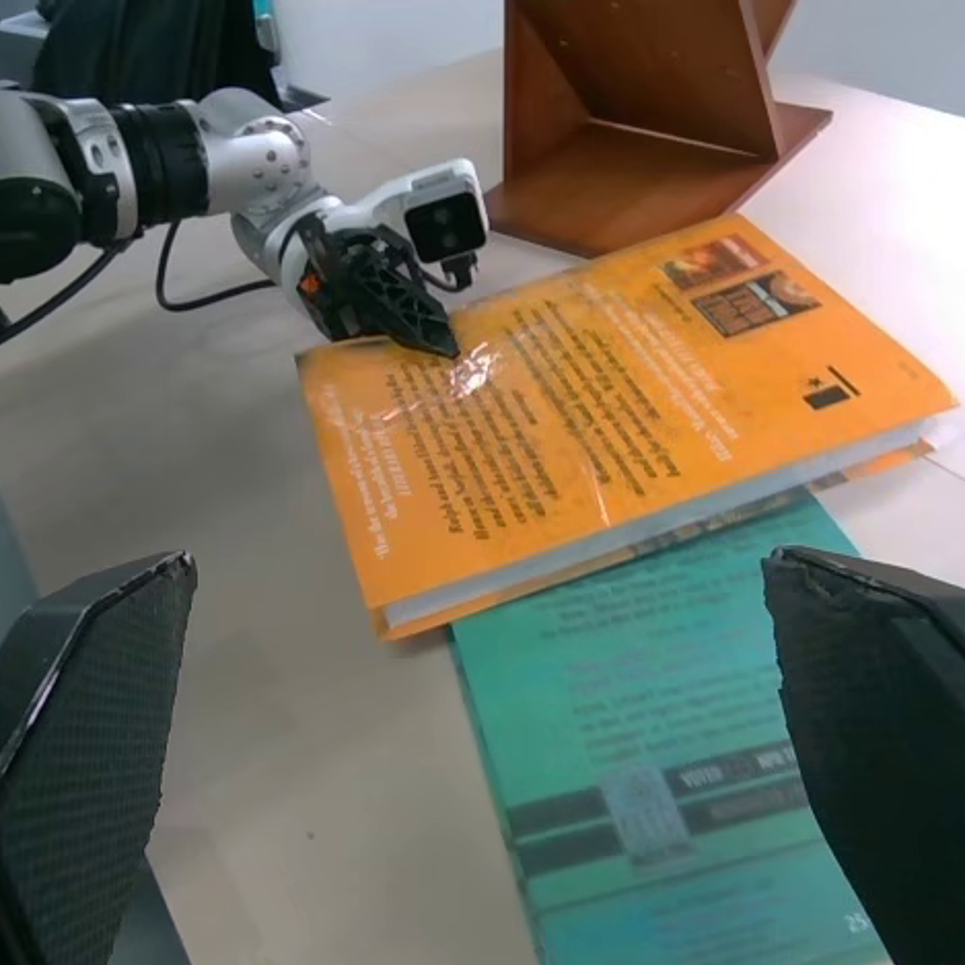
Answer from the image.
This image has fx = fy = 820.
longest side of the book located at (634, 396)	25.7 cm
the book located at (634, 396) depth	36.2 cm
